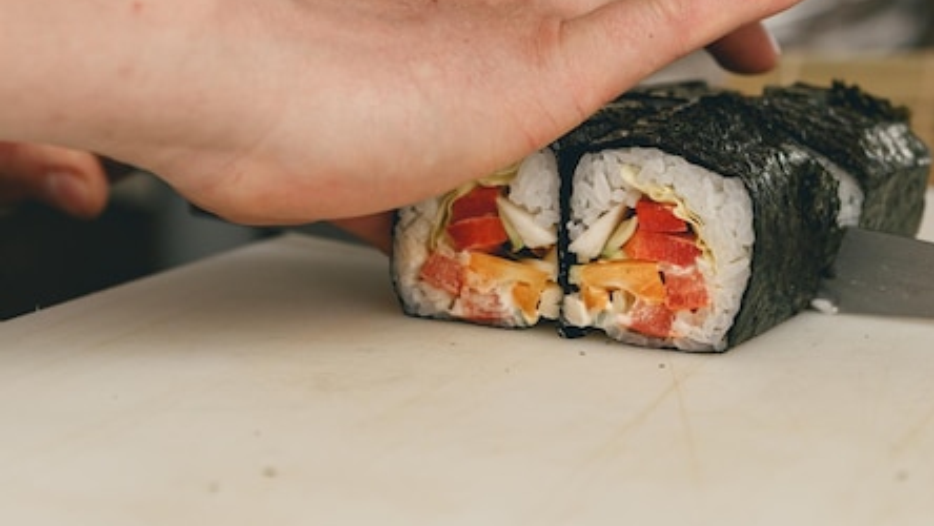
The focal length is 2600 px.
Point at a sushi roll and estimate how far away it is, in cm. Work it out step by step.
Position in the image: (691, 226)
Edge pixels: (564, 243), (836, 205)
Size in pixels = sqrt((836 - 564)**2 + (243 - 205)**2) = 275 px
Physical size ~ 6.5 cm
Depth = focal length * physical size / size in pixels = 2600 * 6.5 / 275 = 61.5 cm
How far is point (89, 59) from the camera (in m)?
0.540
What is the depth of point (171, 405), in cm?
57.5
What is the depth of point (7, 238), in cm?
70.7
